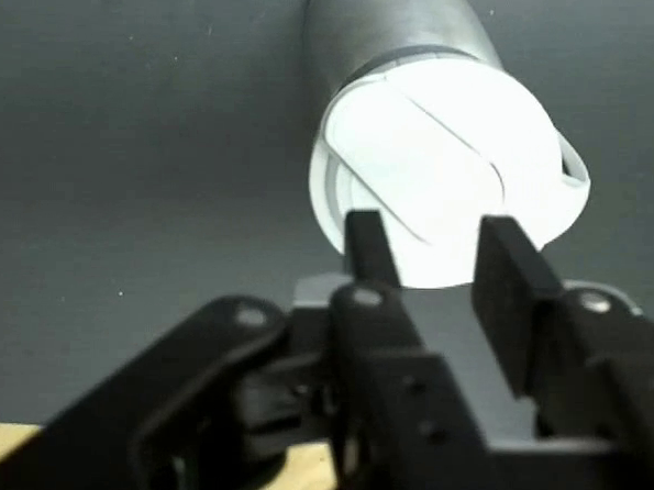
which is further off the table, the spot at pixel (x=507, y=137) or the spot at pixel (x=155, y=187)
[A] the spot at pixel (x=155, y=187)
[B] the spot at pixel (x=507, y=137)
B
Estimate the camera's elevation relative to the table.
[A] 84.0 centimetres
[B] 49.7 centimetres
B
